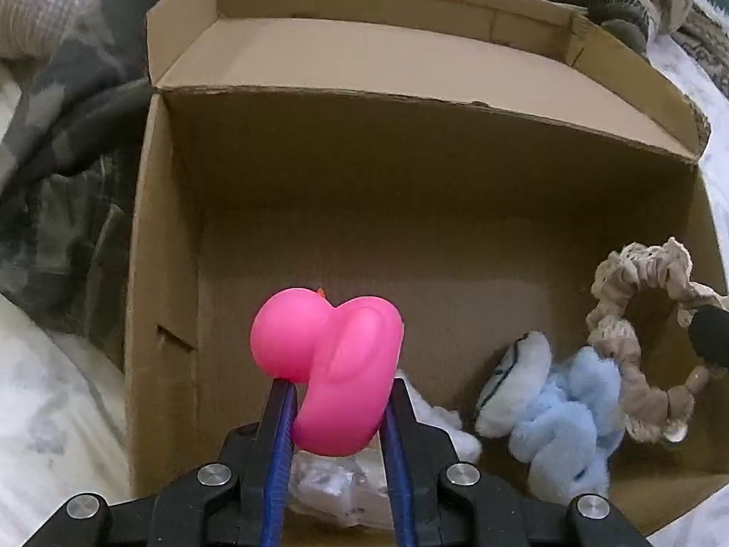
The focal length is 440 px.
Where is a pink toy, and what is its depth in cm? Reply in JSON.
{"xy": [347, 349], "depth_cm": 10.4}
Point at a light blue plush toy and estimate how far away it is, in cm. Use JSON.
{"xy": [563, 425], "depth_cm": 17.3}
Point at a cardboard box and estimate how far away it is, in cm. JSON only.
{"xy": [446, 146], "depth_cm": 18.7}
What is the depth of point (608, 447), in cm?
18.0
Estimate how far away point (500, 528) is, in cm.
6.3
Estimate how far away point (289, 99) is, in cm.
15.2
